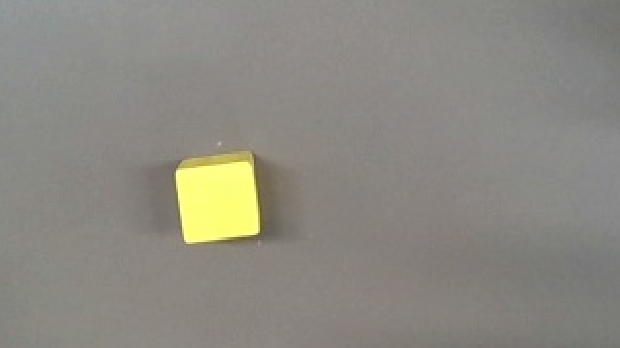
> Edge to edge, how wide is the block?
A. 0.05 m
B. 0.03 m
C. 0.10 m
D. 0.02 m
A
